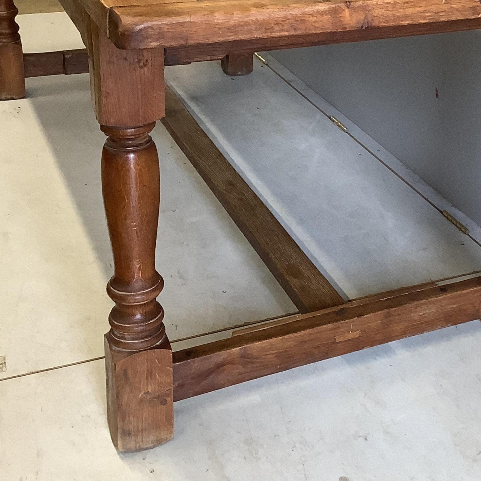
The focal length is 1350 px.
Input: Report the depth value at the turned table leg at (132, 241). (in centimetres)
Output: 239.3 cm
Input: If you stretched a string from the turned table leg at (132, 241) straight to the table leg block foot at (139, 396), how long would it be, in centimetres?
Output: 29.4 cm
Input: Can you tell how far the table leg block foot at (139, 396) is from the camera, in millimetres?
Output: 2452 mm
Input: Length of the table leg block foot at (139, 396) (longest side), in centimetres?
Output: 18.2 cm
